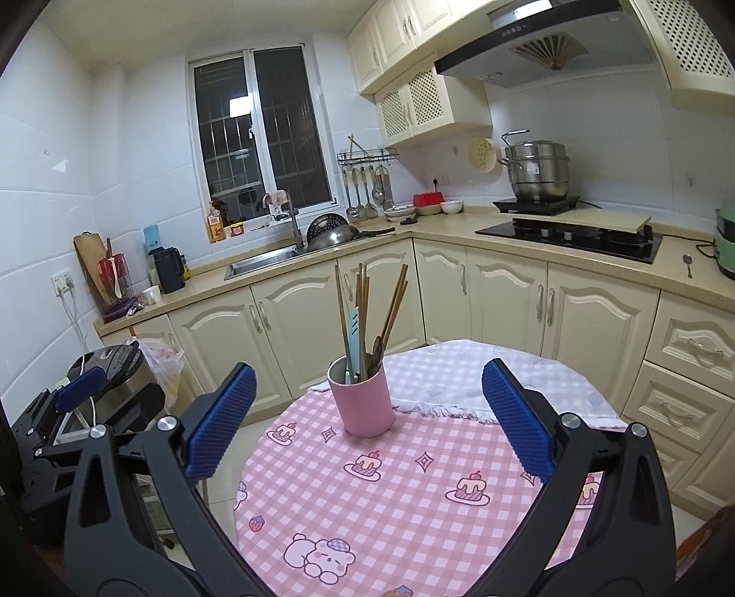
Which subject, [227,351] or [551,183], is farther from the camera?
[227,351]

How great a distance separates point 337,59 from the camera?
1.595m

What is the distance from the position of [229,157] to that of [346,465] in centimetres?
186.0

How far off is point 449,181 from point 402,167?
37.5cm

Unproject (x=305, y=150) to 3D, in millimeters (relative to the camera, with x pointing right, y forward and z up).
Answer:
(-447, 1774, 913)

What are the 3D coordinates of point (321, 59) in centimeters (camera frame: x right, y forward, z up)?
(-34.7, 155.0, 160.3)

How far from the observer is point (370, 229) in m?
1.727

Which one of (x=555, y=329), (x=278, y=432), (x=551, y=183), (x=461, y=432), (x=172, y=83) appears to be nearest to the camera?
(x=461, y=432)

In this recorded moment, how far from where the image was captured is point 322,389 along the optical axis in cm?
51.2

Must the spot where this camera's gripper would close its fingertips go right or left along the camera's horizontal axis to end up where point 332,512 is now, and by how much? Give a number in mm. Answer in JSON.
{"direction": "left", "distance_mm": 47}

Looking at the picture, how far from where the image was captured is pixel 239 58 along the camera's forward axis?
4.529 feet

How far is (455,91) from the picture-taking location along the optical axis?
3.921ft

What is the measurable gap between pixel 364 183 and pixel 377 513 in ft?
6.302

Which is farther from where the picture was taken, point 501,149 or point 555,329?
point 501,149

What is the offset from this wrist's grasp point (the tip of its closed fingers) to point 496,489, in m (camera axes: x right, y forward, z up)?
(0.151, 0.119, -0.212)

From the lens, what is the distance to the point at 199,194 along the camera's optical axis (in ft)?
4.780

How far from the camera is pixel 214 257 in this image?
5.234 feet

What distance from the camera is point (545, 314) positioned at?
33.41 inches

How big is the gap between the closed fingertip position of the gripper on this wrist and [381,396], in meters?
0.277

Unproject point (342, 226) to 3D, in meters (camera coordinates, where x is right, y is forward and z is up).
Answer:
(-0.153, 1.530, 0.307)

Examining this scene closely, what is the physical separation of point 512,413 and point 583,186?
4.690 feet

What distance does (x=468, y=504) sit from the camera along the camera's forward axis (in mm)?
240

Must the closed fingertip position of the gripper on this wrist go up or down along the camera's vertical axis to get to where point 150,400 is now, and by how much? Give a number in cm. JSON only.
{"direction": "down", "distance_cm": 2.8}

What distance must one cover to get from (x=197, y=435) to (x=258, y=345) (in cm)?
132.1

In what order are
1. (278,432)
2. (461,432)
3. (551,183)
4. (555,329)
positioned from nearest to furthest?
(461,432), (278,432), (555,329), (551,183)

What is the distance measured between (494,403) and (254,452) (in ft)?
1.388

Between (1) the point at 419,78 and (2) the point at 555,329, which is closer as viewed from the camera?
(2) the point at 555,329
